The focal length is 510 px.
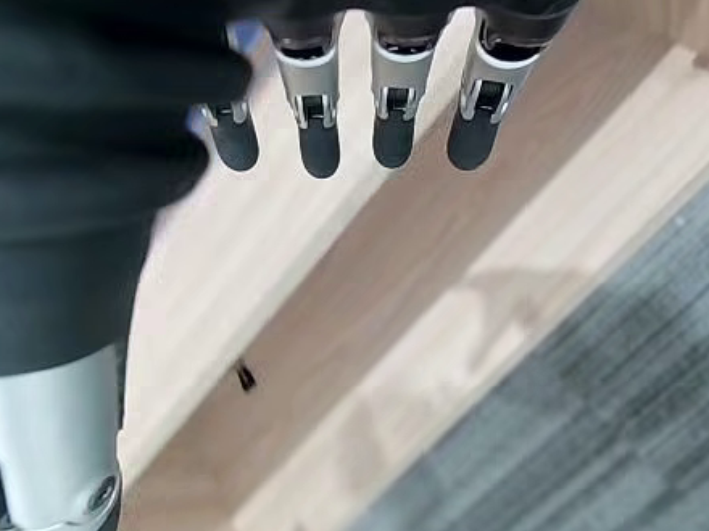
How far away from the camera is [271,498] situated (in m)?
0.681

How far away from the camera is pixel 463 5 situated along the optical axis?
8.6 cm

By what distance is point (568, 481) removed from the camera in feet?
1.958

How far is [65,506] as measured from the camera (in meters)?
0.071

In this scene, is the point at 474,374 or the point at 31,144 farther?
the point at 474,374

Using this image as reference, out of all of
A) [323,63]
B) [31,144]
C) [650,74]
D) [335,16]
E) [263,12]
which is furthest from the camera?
[650,74]

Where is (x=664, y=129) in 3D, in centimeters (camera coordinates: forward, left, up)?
(56.6, -31.5, 13.9)

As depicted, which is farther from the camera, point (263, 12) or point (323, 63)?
point (323, 63)

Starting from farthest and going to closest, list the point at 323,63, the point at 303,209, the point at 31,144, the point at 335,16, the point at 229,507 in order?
the point at 229,507 → the point at 303,209 → the point at 323,63 → the point at 335,16 → the point at 31,144

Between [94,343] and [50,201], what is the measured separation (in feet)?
0.069

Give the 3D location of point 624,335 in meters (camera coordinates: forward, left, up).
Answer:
(0.606, -0.299, -0.079)

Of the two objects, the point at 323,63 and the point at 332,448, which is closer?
the point at 323,63

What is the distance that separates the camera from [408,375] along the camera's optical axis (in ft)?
2.079

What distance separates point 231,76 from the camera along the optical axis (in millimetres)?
64

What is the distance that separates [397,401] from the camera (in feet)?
2.078

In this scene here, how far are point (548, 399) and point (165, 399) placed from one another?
48.2 cm

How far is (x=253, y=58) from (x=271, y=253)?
0.132 m

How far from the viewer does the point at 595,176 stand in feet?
1.940

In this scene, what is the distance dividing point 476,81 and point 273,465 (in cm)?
65.5

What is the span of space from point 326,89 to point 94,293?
0.099 metres

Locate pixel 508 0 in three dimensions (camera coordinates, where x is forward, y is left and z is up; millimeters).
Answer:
(88, -25, 43)

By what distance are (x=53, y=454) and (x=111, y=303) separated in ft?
0.074

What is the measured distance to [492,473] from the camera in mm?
631
